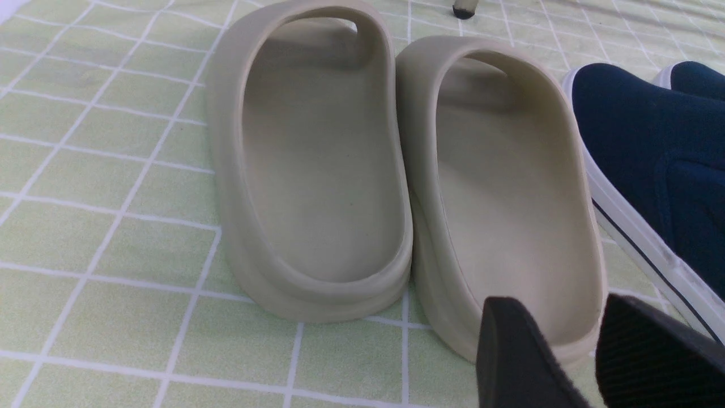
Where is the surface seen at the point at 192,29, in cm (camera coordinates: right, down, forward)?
(-12.7, -13.2, 37.6)

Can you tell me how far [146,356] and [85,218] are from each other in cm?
8.2

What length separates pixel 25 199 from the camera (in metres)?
0.24

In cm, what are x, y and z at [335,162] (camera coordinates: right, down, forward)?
(-1.6, -2.6, 27.7)

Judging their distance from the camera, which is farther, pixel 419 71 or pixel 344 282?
pixel 419 71

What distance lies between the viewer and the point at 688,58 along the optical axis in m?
0.51

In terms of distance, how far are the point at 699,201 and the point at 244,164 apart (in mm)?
229

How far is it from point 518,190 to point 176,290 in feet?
0.62

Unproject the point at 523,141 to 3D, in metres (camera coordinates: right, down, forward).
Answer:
(0.098, -0.043, 0.320)

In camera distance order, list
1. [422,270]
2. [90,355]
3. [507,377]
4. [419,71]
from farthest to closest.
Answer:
1. [419,71]
2. [422,270]
3. [90,355]
4. [507,377]

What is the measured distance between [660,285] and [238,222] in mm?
228

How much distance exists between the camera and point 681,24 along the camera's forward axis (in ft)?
1.88

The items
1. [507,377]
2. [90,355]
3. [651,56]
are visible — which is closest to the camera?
[507,377]

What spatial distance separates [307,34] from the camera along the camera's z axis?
0.36 metres

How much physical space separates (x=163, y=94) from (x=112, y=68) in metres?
0.04

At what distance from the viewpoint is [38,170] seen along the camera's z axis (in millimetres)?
259

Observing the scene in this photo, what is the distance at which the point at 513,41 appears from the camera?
0.47 meters

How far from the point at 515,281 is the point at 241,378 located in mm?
131

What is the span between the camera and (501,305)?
0.355ft

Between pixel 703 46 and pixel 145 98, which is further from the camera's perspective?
pixel 703 46

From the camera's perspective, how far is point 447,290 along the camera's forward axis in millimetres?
224

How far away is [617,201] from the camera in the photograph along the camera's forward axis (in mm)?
296

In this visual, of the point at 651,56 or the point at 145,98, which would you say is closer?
the point at 145,98
